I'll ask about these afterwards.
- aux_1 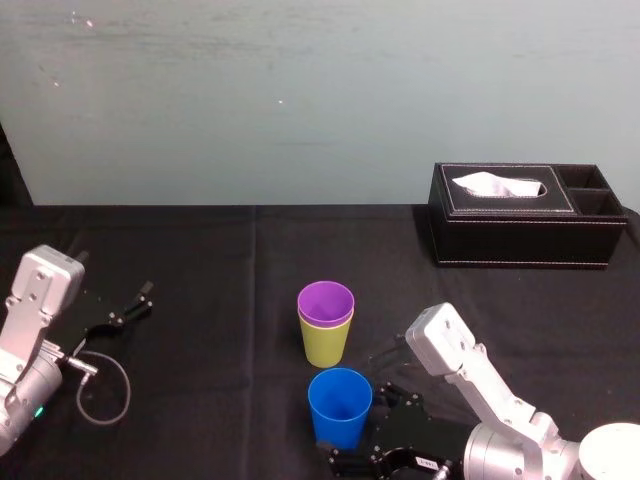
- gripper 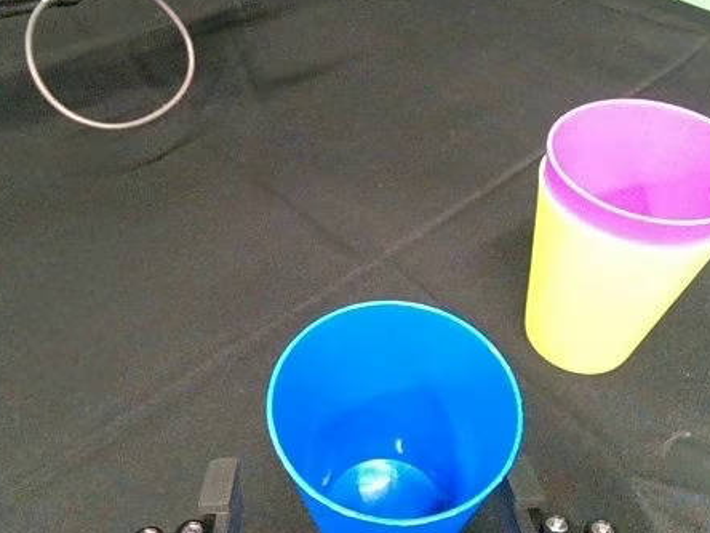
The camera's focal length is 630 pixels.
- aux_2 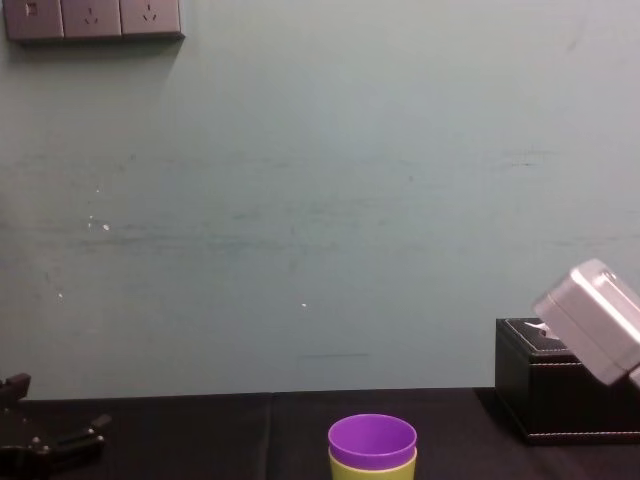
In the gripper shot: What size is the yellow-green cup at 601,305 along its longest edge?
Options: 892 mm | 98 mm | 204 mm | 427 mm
98 mm
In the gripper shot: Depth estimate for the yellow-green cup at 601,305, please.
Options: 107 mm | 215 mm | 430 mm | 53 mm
215 mm
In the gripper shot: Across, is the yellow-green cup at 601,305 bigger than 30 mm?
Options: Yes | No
Yes
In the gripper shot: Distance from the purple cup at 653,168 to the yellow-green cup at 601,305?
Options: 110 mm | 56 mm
56 mm
